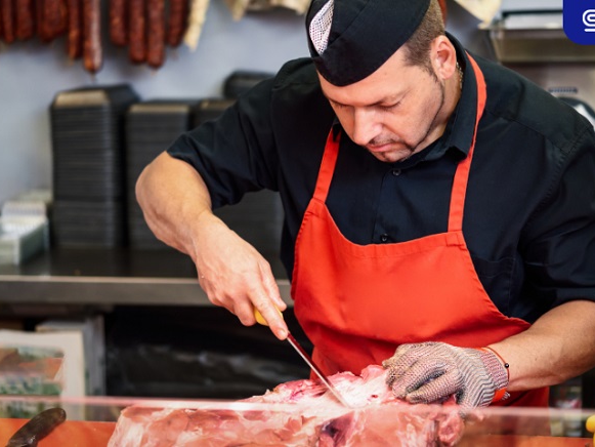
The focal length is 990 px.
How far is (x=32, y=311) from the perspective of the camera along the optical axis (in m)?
3.41

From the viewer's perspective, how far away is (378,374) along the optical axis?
5.69 feet

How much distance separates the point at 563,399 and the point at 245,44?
5.82 ft

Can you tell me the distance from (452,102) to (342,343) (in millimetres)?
561

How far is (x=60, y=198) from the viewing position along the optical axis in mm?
3629

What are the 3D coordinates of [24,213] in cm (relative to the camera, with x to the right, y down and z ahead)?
(-104, -4, 372)

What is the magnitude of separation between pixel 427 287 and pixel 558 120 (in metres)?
0.42

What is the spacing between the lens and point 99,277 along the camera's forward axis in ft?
10.4

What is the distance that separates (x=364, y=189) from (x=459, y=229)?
0.73 feet

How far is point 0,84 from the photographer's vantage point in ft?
13.1

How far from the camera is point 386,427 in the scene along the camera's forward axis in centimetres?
149

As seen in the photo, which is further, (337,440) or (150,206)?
(150,206)

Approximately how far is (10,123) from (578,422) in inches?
120

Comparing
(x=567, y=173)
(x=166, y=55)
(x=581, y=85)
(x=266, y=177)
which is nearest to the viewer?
(x=567, y=173)

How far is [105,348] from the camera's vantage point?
3.45 m

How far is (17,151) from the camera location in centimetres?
404

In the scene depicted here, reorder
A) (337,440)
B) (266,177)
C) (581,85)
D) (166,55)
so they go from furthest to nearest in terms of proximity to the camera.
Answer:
(166,55) → (581,85) → (266,177) → (337,440)

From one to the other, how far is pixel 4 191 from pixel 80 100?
2.48 ft

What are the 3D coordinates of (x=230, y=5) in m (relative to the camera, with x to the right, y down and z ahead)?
(-0.25, -0.82, 3.70)

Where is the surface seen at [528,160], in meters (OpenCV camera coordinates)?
(0.45, -0.12, 1.98)

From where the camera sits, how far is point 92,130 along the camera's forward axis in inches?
139

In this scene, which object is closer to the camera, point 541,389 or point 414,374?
point 414,374

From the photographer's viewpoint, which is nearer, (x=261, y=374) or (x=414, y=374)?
(x=414, y=374)
